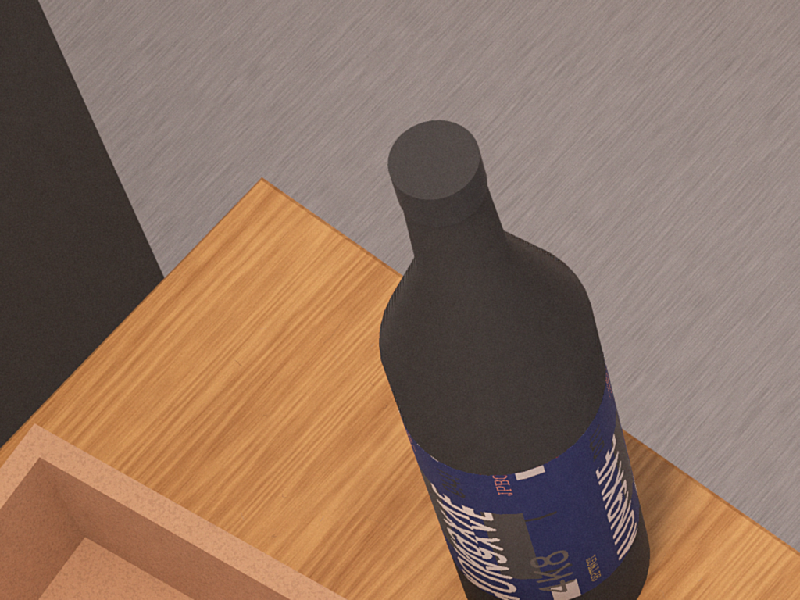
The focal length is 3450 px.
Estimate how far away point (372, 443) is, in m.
1.404
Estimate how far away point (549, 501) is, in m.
1.241
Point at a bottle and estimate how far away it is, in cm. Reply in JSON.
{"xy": [505, 392], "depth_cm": 117.8}
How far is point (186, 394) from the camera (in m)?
1.430
